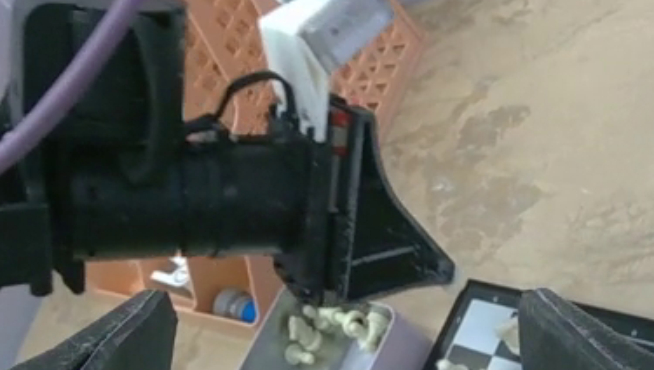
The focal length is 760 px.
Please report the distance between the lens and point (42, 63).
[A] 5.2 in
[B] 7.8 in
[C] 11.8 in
C
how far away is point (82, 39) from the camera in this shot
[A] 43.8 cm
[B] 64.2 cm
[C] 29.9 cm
C
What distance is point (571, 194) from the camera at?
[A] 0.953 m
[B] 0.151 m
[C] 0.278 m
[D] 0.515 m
D
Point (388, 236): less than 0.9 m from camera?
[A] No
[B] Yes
B
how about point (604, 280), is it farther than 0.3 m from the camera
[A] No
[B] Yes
B
